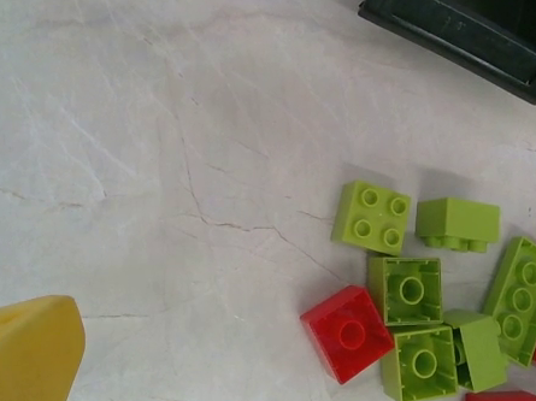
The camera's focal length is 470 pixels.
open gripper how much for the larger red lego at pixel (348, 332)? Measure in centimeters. Around 3.4 cm.
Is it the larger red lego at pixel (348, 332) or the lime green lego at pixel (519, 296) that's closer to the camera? The larger red lego.
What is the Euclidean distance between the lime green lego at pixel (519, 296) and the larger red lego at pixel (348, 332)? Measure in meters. Around 0.109 m.
